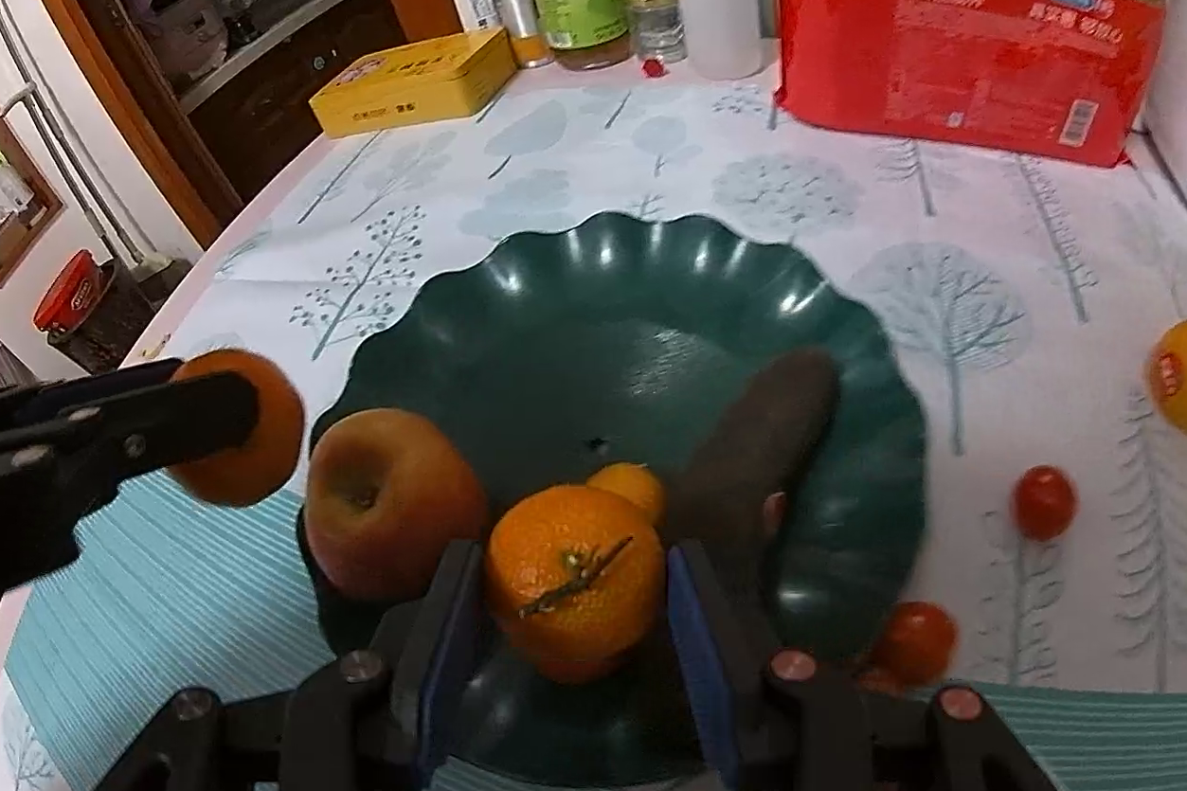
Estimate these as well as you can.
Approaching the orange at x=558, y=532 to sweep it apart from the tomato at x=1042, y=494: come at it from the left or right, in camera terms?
right

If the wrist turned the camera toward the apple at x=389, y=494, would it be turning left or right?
left

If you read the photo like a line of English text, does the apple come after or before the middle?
before

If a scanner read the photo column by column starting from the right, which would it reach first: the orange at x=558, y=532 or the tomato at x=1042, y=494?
the tomato

